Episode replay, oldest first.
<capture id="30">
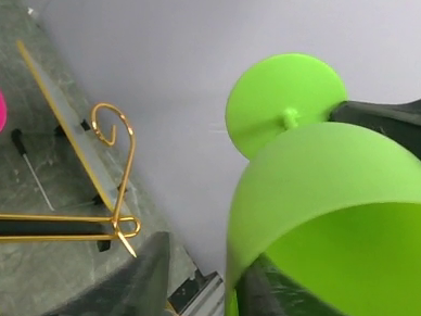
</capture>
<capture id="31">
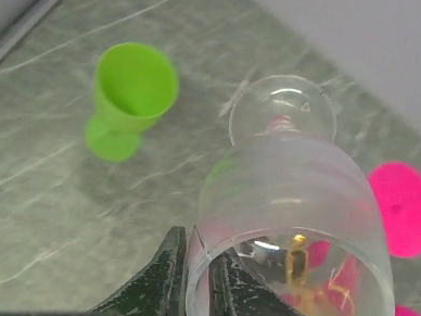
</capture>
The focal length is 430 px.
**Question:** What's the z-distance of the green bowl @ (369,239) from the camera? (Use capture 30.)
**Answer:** 17.7 cm.

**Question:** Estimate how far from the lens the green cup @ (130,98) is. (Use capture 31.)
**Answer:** 51.1 cm.

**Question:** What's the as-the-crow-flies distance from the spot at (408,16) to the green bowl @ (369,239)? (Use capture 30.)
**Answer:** 64.7 cm.

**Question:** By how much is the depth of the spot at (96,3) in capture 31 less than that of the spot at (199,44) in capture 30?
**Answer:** 22.0 cm.

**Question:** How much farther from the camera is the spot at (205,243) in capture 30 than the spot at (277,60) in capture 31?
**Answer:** 20.6 cm.

